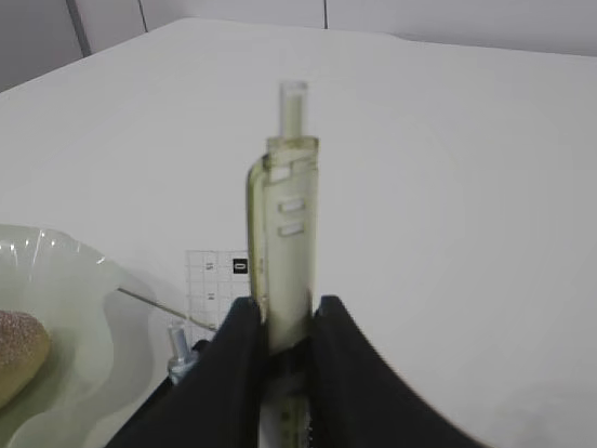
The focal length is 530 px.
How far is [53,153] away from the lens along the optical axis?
561 mm

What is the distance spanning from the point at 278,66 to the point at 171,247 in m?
0.399

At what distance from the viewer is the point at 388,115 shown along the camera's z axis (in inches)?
22.58

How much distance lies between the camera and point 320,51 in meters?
0.762

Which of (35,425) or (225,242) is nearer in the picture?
(35,425)

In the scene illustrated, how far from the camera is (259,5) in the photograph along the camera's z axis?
2.945ft

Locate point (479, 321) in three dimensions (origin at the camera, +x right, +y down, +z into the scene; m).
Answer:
(0.109, 0.059, 0.328)

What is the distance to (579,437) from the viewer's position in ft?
0.864

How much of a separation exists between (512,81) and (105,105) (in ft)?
1.613

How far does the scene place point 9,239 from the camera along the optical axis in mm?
347

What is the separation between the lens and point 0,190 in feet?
1.649

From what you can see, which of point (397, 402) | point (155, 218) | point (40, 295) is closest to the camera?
point (397, 402)

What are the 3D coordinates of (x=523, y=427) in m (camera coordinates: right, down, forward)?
(0.111, 0.100, 0.270)

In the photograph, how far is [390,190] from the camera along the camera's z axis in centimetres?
45.1

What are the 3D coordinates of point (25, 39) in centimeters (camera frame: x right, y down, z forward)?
(-56.3, -38.0, 107.7)

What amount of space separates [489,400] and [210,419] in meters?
0.245

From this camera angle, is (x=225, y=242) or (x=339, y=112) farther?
(x=339, y=112)

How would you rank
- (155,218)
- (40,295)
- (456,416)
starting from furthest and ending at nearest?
(155,218)
(40,295)
(456,416)

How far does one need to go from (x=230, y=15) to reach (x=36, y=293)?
73.1 cm

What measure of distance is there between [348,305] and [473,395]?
9.2cm

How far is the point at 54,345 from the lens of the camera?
32.2 centimetres

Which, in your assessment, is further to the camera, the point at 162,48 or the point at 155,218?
the point at 162,48

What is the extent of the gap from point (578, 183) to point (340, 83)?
313 millimetres
